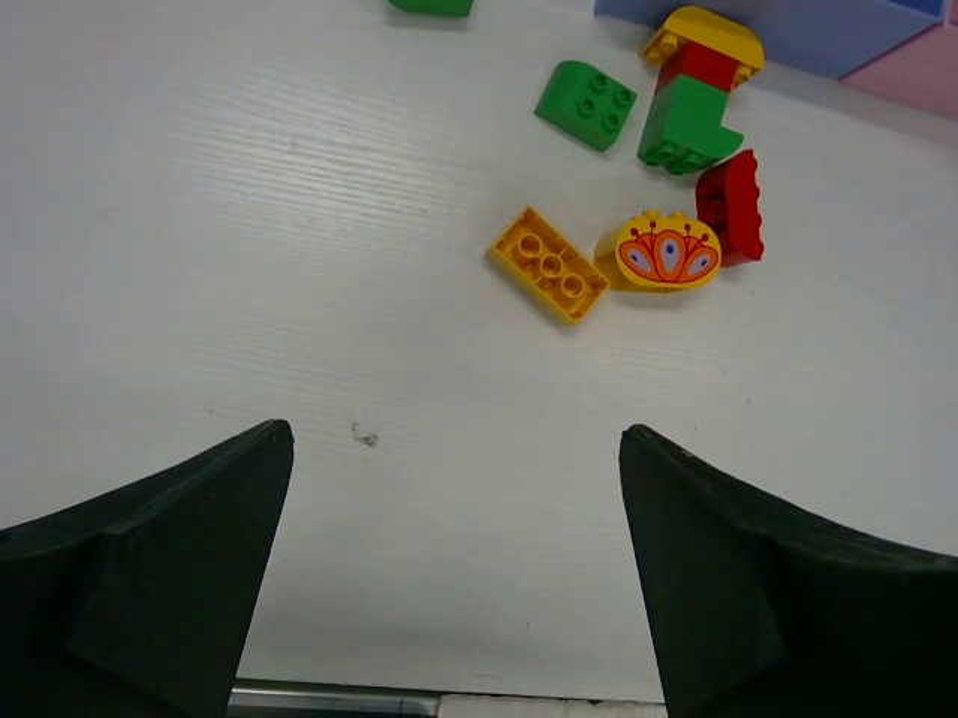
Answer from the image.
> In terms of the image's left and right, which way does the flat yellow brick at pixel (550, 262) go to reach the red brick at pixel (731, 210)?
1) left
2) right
2) right
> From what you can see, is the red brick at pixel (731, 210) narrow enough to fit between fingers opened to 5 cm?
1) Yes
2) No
1) Yes
